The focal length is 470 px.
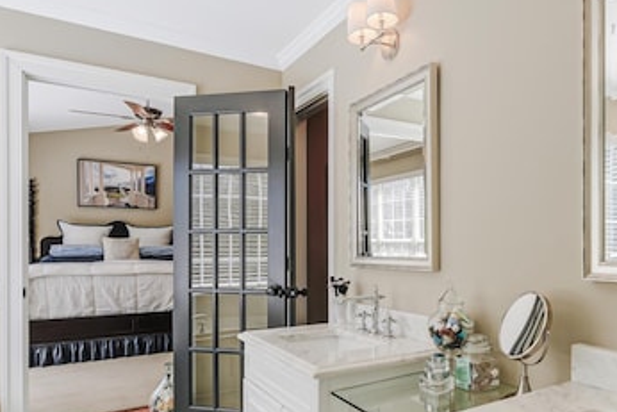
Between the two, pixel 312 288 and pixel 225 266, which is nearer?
pixel 225 266

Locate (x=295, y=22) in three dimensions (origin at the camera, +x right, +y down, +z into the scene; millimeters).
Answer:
(-45, -1061, 2986)

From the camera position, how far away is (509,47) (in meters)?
1.59

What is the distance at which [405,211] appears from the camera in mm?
2102

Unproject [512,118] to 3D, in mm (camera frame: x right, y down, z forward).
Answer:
(694, -295, 1544)

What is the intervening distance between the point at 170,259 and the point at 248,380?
482 centimetres

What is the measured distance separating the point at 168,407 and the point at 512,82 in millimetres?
2987

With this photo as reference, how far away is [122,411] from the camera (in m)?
3.71

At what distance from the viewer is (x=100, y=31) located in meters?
3.16

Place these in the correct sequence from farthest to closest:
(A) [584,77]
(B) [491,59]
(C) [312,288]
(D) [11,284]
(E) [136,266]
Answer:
1. (E) [136,266]
2. (C) [312,288]
3. (D) [11,284]
4. (B) [491,59]
5. (A) [584,77]

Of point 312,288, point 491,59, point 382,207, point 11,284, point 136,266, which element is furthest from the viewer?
point 136,266

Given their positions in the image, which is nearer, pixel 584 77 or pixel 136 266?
pixel 584 77

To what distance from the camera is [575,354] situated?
4.04 ft

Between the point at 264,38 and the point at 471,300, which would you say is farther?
the point at 264,38

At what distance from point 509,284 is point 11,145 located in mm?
2650

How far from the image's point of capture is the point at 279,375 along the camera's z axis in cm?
184

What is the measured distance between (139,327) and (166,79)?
132 inches

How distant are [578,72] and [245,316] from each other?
90.3 inches

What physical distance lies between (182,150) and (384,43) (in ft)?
4.89

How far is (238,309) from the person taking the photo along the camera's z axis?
3005 mm

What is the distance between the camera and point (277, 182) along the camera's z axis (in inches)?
115

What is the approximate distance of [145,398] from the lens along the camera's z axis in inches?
157

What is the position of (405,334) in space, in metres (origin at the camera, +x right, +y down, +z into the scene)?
(0.44, 0.57, 2.02)
